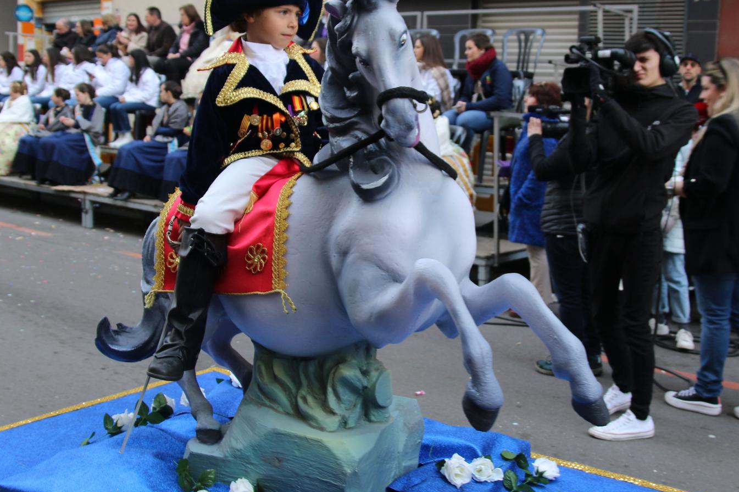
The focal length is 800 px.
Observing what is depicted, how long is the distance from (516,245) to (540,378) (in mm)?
2195

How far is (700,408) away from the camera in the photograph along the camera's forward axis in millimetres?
4705

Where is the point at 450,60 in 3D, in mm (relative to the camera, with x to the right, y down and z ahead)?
(1213, -2791, 11830)

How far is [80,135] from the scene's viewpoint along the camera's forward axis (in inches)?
444

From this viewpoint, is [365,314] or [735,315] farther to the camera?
[735,315]

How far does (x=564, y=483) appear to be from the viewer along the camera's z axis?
10.4ft

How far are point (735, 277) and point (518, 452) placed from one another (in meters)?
1.99

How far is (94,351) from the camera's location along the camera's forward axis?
220 inches

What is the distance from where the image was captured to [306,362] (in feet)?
9.68

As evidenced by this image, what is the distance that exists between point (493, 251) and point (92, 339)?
3367mm

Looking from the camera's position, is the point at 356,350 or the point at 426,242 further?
the point at 356,350

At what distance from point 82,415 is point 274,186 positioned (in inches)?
67.6

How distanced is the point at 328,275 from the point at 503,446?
1.25 m

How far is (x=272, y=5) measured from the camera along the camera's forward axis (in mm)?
2849

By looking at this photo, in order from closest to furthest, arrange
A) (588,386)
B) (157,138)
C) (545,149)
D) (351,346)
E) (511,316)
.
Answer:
(588,386), (351,346), (545,149), (511,316), (157,138)

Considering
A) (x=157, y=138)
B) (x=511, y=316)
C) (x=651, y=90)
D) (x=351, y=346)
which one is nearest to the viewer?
(x=351, y=346)

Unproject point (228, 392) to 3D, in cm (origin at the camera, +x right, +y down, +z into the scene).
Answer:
(-69, 72, 403)

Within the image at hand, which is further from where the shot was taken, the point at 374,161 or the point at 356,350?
the point at 356,350

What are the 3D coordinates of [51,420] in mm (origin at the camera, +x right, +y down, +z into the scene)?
(-1438, 787, 3735)

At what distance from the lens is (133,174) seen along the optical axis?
388 inches

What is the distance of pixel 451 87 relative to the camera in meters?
8.46

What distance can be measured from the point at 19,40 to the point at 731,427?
18505mm

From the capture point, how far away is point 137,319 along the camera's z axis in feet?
20.5
